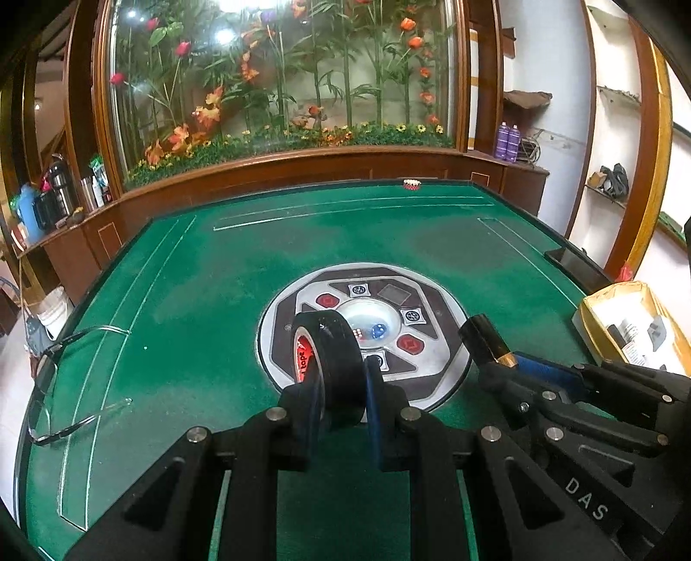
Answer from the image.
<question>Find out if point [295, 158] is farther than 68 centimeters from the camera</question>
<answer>Yes</answer>
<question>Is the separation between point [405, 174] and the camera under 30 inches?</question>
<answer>No</answer>
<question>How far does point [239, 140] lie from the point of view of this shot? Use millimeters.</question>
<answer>In this image, the depth of point [239, 140] is roughly 1023 millimeters.</answer>
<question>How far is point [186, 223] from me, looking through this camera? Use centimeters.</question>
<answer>In this image, the depth of point [186, 223] is roughly 45.1 centimeters.</answer>
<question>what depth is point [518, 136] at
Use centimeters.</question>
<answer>The distance between the lens and point [518, 136] is 101.3 centimeters.</answer>
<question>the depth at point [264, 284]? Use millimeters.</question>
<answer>Point [264, 284] has a depth from the camera of 291 millimeters.</answer>
